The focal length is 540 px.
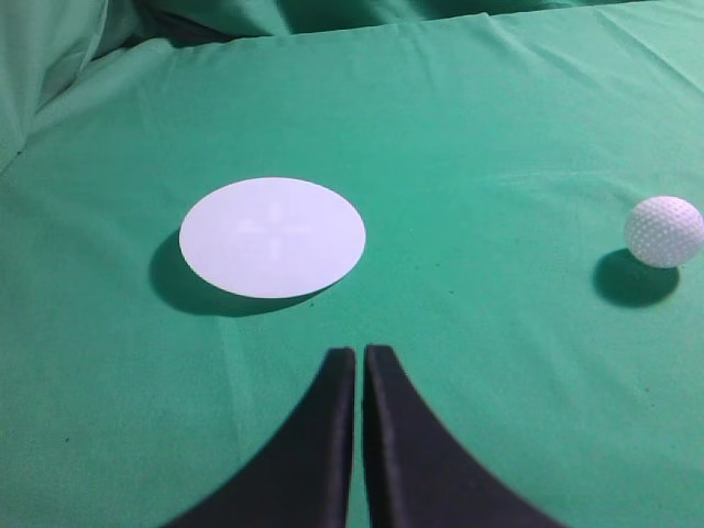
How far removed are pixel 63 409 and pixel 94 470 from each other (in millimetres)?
41

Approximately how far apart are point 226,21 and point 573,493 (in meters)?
0.627

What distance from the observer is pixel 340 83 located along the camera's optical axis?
552mm

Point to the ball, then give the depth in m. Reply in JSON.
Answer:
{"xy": [663, 231], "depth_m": 0.290}

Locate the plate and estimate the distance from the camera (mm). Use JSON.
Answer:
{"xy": [273, 237], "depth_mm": 350}

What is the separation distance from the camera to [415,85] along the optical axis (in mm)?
534

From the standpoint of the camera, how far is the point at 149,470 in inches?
9.37

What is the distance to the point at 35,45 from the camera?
1.599 ft

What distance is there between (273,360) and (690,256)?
22.8 centimetres

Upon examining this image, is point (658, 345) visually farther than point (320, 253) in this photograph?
No

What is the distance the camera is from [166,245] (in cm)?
35.9

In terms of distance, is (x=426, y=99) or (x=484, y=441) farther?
(x=426, y=99)

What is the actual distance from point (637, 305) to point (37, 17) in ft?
1.748

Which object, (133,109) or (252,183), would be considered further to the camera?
(133,109)

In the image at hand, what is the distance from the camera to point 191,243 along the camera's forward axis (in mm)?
339

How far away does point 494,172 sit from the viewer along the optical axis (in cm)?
40.4

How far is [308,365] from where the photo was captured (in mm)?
276

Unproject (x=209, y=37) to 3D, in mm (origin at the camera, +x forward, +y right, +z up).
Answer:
(675, -177, 258)

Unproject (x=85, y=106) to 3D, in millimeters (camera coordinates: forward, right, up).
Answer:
(539, -263, 138)
